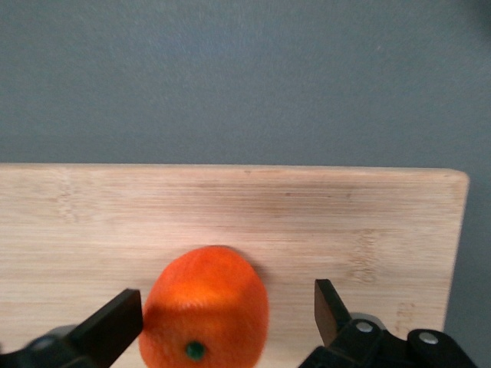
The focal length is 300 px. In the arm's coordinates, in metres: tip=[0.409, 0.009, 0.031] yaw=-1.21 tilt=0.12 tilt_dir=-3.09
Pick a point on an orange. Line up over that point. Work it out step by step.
Orange: at (207, 308)
Going straight down, the gripper lands at: (229, 299)
Offset right in the image ≈ -0.008 m
Offset up in the image ≈ 0.010 m (measured in the arm's xy plane; from this camera angle, the point appears below the landing spot)
Image right, in the arm's axes = (cos(yaw), sin(yaw)) = (cos(-1.21), sin(-1.21)) = (0.353, -0.936)
Image up, in the arm's axes = (-sin(yaw), cos(yaw)) = (0.936, 0.353)
Move = offset right × image right + offset up × image up = -0.008 × (0.353, -0.936) + 0.010 × (0.936, 0.353) = (0.007, 0.011) m
Target = tip + move = (0.409, 0.009) + (0.007, 0.011) = (0.416, 0.020) m
Length of the move = √(0.007² + 0.011²) = 0.013 m
Already lined up (within 0.02 m)? 0.013 < 0.02, so yes
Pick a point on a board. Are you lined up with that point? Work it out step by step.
Board: at (90, 231)
Going straight down, the gripper lands at: (229, 299)
Offset right in the image ≈ -0.087 m
Offset up in the image ≈ 0.032 m
Image right, in the arm's axes = (cos(yaw), sin(yaw)) = (cos(-1.21), sin(-1.21)) = (0.353, -0.936)
Image up, in the arm's axes = (-sin(yaw), cos(yaw)) = (0.936, 0.353)
Move = offset right × image right + offset up × image up = -0.087 × (0.353, -0.936) + 0.032 × (0.936, 0.353) = (-0.001, 0.093) m
Target = tip + move = (0.409, 0.009) + (-0.001, 0.093) = (0.408, 0.102) m
Length of the move = √((-0.001)² + 0.093²) = 0.093 m
Lined up (within 0.02 m)? 0.093 ≥ 0.02, so no
